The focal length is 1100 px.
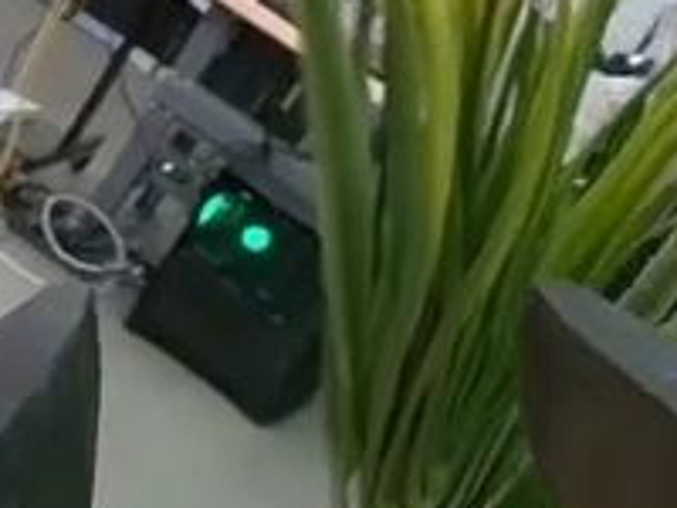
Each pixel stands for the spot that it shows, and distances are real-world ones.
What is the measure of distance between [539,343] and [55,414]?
1.76 inches

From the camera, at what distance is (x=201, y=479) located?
7.627 feet

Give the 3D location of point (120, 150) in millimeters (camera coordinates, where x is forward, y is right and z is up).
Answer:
(3289, -675, 318)

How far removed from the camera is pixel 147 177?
3158mm

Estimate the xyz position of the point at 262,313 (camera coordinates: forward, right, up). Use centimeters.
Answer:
(275.3, -19.7, -14.5)

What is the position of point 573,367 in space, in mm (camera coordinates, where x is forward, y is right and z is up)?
(96, 19, -9)

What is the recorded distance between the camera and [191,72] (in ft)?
10.14

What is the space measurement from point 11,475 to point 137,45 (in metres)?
3.31

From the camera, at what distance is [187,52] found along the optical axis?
310.4 cm

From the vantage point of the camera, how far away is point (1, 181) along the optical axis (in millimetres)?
3033

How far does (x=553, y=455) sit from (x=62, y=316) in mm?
45

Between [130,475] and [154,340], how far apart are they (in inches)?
26.67

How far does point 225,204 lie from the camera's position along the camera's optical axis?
9.148 ft

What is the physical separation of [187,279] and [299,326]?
1.045 ft

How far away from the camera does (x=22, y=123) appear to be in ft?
10.66

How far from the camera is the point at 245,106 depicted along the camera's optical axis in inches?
120.99

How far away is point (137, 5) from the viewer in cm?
324.2
